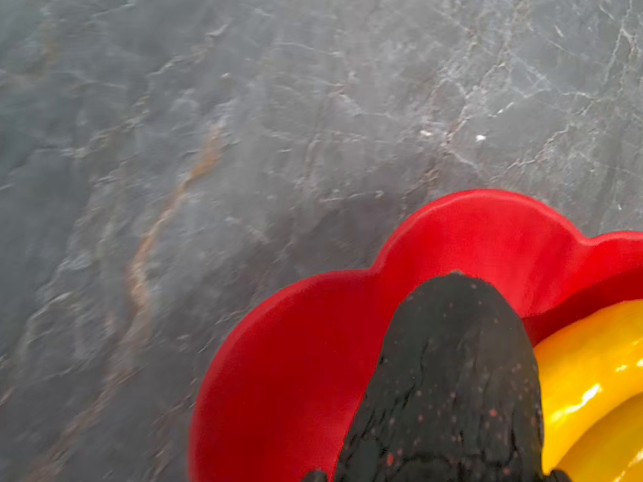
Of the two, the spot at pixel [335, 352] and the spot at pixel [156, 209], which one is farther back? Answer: Comparing the spot at pixel [335, 352] with the spot at pixel [156, 209], the object at greater depth is the spot at pixel [156, 209].
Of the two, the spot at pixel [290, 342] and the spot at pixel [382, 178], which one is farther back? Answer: Comparing the spot at pixel [290, 342] with the spot at pixel [382, 178], the object at greater depth is the spot at pixel [382, 178].
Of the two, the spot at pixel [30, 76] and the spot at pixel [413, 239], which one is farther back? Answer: Comparing the spot at pixel [30, 76] with the spot at pixel [413, 239], the object at greater depth is the spot at pixel [30, 76].
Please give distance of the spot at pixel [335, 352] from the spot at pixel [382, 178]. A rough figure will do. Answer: The 3D distance between the spot at pixel [335, 352] and the spot at pixel [382, 178] comes to 4 inches.
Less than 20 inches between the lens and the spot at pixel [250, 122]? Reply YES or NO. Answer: YES
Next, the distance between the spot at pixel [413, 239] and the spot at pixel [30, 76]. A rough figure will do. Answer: The vector from the spot at pixel [413, 239] to the spot at pixel [30, 76] has a length of 8 inches.
